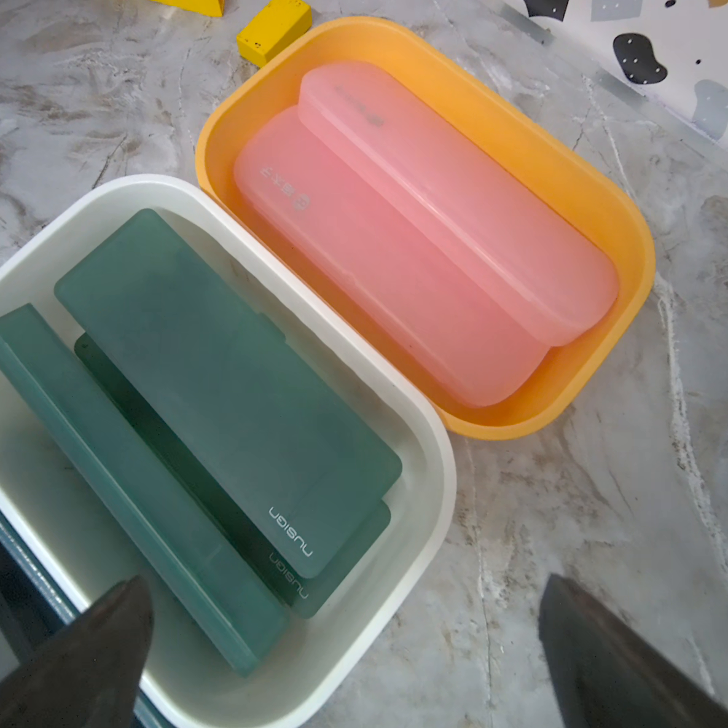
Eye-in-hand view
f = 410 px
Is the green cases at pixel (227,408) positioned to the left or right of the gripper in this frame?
My answer: left.
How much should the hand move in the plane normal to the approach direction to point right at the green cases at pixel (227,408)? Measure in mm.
Aligning the claw with the green cases at pixel (227,408) in the gripper frame takes 60 mm to the left and 20 mm down.
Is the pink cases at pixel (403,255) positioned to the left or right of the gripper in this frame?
My answer: right.
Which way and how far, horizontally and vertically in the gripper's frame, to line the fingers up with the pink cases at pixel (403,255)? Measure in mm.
In the end effector's frame, pointing the fingers straight at the pink cases at pixel (403,255) calls for a shift of 31 mm to the right and 34 mm up.
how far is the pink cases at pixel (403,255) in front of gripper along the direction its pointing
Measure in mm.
The pink cases at pixel (403,255) is 177 mm ahead.
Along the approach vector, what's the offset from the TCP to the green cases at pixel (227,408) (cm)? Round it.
11 cm.
